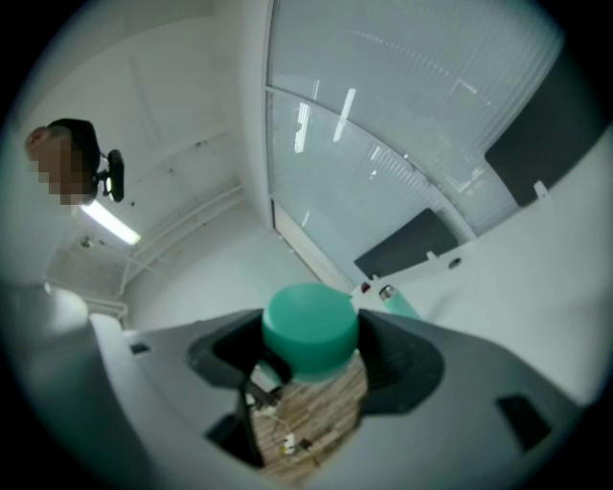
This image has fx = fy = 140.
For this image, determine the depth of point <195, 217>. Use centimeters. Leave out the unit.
254.8
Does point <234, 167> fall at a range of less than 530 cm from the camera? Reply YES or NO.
YES
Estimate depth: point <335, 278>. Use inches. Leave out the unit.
101.9
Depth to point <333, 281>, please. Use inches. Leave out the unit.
100.9
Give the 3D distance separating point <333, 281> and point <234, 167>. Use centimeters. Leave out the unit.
291.5
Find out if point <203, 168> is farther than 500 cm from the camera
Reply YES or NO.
NO
